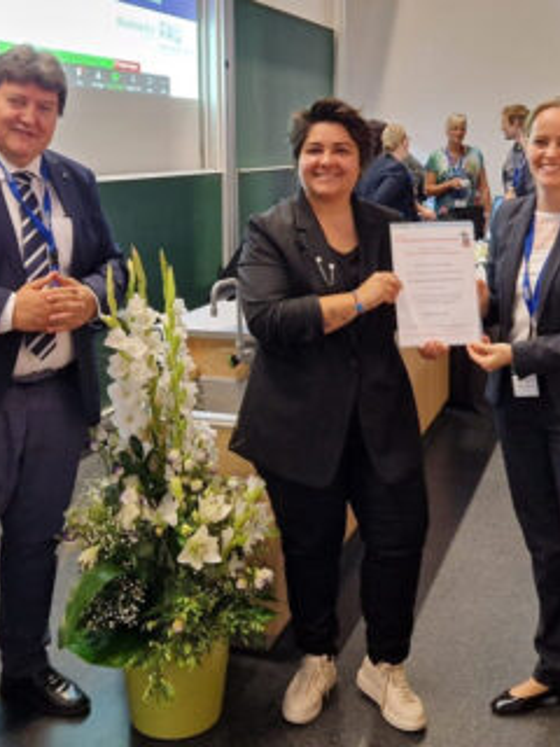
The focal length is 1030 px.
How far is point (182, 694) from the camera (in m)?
2.47
